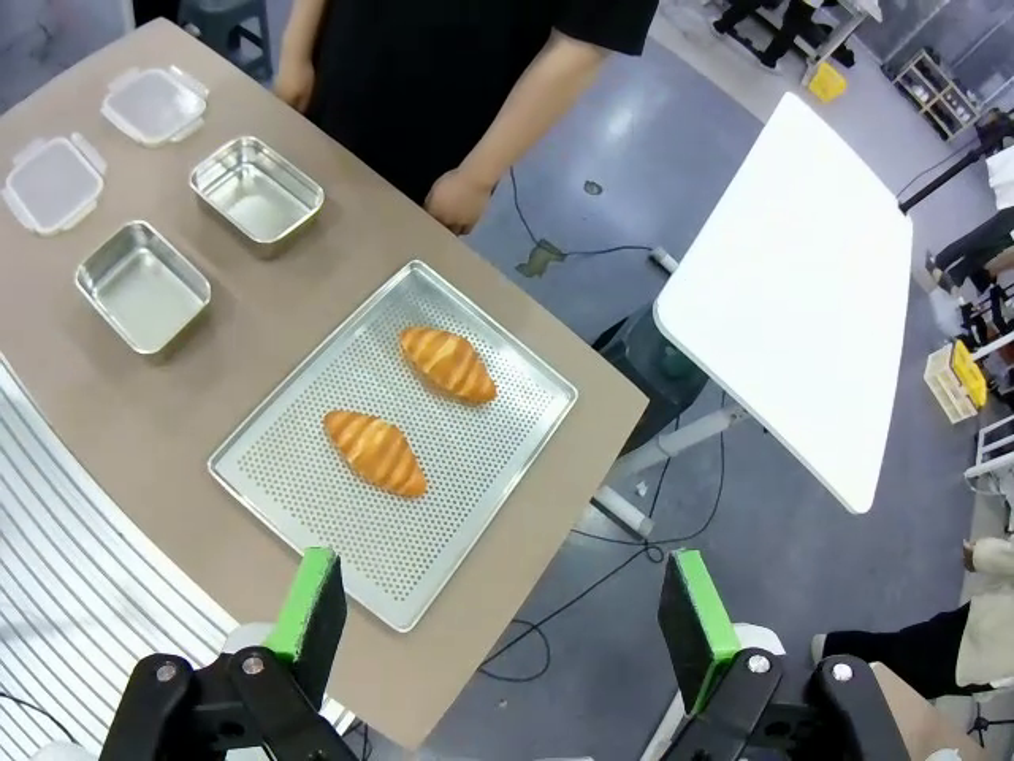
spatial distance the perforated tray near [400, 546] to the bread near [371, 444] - 12.7 centimetres
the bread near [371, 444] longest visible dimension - 12.8 centimetres
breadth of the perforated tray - 30.9 centimetres
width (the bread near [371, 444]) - 7.1 centimetres
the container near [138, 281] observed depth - 65.3 centimetres
